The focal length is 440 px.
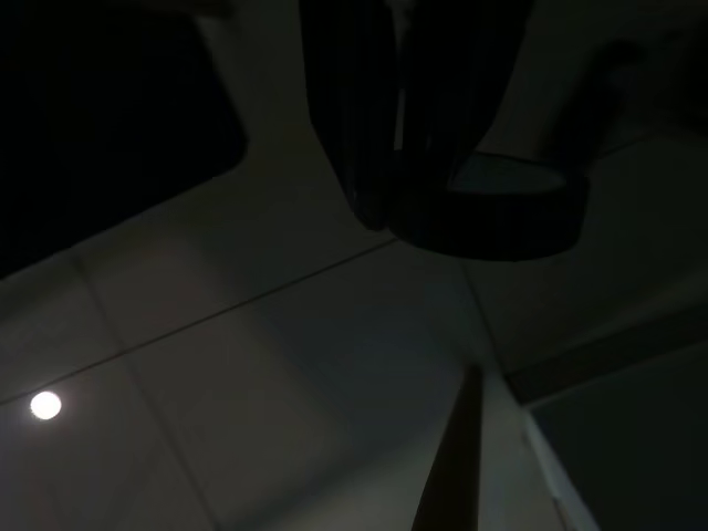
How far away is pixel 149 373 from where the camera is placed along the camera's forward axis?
773 mm

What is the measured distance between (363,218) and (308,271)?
2.031 feet

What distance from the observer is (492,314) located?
673 millimetres

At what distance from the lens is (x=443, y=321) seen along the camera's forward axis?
68.5 centimetres

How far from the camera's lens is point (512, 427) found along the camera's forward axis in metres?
0.702

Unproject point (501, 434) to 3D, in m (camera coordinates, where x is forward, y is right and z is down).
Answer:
(0.711, 0.242, 0.262)

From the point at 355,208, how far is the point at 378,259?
594 millimetres

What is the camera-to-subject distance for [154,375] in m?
0.773

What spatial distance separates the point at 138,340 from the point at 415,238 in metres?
0.795

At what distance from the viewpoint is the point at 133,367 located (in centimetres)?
77.6

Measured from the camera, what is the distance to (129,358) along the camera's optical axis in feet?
2.538

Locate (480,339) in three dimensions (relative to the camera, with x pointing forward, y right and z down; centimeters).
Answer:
(68.2, 19.8, 10.3)

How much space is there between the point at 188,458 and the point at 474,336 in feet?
1.814

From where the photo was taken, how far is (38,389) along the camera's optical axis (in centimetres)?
81.8

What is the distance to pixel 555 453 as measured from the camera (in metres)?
0.560

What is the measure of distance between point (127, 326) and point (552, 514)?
2.584ft

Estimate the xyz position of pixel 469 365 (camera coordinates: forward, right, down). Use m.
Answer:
(0.689, 0.183, 0.145)
